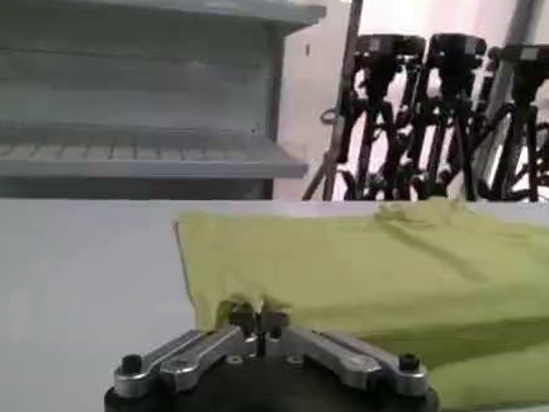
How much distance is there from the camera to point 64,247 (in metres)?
0.384

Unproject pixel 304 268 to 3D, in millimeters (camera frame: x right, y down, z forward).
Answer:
(28, 60, 408)

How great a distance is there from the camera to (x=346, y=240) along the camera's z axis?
19.13 inches

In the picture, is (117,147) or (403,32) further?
(403,32)

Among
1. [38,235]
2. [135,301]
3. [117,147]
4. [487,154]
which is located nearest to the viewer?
[135,301]

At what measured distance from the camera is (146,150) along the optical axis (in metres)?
1.033

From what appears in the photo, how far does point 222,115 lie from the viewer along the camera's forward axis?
4.329 feet

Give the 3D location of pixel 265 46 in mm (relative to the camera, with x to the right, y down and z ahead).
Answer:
(-30, -488, 1293)

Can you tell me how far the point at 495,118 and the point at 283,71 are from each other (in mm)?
730

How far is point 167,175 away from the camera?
966 mm

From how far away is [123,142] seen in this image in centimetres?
108.0

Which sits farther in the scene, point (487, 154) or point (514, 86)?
point (487, 154)

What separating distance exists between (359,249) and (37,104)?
3.543 feet

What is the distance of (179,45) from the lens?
1212 millimetres

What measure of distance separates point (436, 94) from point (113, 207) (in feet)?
3.809

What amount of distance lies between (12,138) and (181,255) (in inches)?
33.71

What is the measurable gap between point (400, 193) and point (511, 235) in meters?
0.787

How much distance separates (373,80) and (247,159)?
1.461ft

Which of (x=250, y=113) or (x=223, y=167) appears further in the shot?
(x=250, y=113)

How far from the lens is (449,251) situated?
0.476 meters

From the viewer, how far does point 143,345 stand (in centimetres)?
27.0

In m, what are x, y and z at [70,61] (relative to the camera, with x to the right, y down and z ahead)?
(-0.578, -0.409, 1.136)

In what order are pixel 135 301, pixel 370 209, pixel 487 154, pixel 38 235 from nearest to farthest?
pixel 135 301, pixel 38 235, pixel 370 209, pixel 487 154
